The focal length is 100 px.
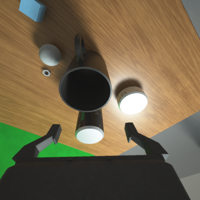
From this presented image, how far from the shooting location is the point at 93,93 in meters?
0.243

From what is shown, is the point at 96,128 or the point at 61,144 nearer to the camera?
the point at 96,128

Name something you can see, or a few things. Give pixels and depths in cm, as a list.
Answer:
- block (32, 9): 17.1 cm
- nut (45, 73): 26.2 cm
- can (89, 127): 21.6 cm
- mug (86, 82): 28.1 cm
- ball (50, 55): 20.2 cm

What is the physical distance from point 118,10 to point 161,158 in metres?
0.249

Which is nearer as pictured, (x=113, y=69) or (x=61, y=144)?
(x=113, y=69)

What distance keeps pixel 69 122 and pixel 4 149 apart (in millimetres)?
322

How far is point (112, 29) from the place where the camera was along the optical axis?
8.48 inches

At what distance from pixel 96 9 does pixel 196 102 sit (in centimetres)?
40.7

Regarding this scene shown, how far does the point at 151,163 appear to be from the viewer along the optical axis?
0.268 feet

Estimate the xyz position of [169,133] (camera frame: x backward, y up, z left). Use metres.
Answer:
(-1.739, -0.557, -1.165)

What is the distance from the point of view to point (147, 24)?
0.213 metres

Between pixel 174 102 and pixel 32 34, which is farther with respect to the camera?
pixel 174 102

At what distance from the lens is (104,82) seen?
24.4 cm

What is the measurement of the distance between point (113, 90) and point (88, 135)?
0.147 m

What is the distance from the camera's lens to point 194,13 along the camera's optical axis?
0.795 m

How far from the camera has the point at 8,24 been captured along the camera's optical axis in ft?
0.665

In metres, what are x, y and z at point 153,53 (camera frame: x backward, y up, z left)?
(-0.249, 0.111, -0.129)

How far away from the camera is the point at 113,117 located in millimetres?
374
